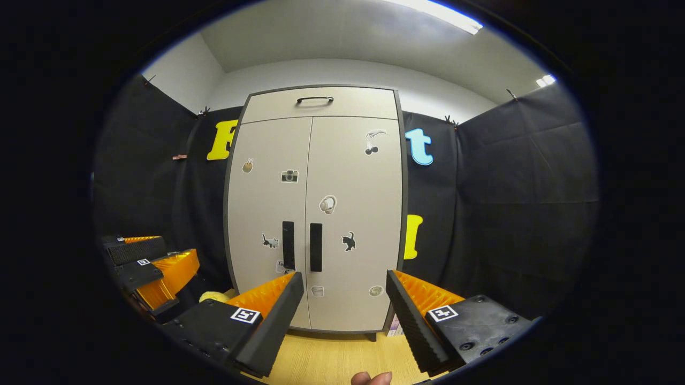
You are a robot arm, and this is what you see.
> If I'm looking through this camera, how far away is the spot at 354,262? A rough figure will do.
43 cm
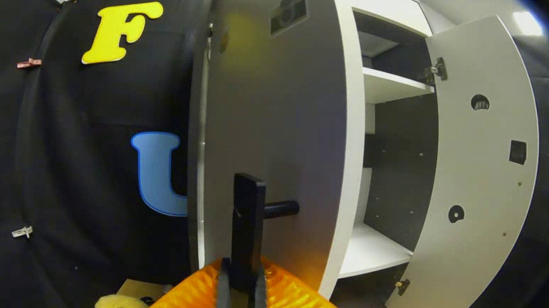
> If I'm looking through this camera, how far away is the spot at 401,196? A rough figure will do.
31 cm
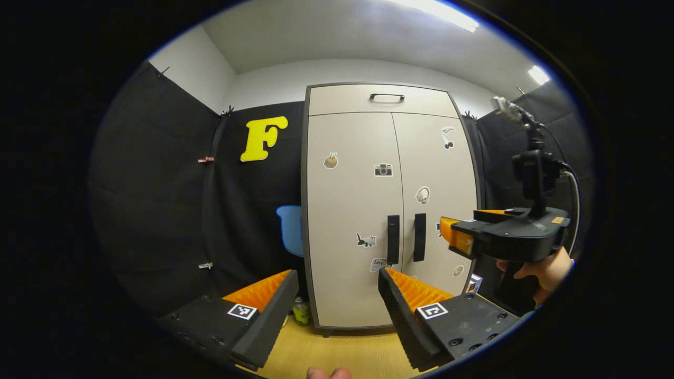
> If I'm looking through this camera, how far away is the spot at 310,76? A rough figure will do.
109 cm
